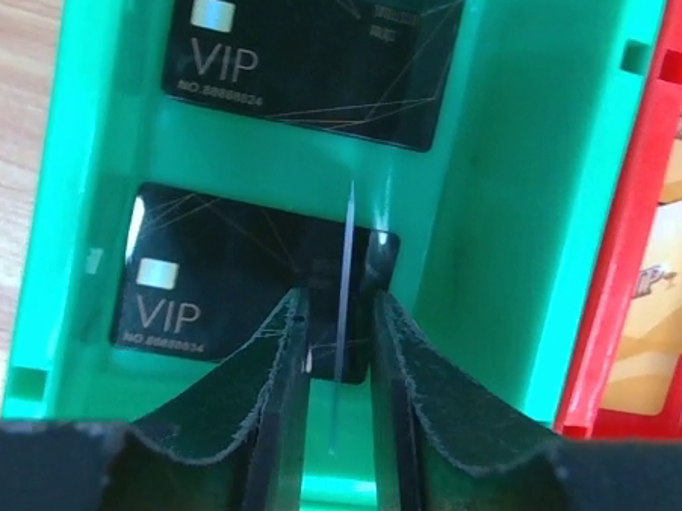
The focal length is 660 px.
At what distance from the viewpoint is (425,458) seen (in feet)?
0.262

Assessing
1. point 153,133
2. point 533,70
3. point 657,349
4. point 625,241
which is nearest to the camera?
point 625,241

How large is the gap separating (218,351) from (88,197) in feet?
0.321

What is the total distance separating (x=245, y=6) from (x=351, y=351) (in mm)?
114

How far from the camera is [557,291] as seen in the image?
148mm

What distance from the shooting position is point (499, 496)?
4.5cm

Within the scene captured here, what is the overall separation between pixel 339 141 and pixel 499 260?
0.065 m

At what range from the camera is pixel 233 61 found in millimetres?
193

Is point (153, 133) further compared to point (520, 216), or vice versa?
point (153, 133)

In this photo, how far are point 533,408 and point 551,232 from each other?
0.041m

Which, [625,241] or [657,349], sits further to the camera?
[657,349]

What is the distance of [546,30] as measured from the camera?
16.6 cm

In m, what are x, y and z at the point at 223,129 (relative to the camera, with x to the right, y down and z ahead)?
(-0.036, -0.038, 0.198)

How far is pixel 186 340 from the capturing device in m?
0.209

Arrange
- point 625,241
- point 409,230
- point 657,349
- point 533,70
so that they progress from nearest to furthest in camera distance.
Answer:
1. point 625,241
2. point 533,70
3. point 409,230
4. point 657,349

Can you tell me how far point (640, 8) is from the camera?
13.7cm

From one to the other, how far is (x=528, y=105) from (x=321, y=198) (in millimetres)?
71

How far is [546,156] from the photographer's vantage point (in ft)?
0.517

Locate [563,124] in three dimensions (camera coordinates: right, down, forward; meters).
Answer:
(0.053, -0.031, 0.153)

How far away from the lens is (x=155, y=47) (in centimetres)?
18.4

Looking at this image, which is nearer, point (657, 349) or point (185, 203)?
point (185, 203)

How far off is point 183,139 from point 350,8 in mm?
64

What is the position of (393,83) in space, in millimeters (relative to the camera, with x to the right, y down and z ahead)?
(17, -54, 204)
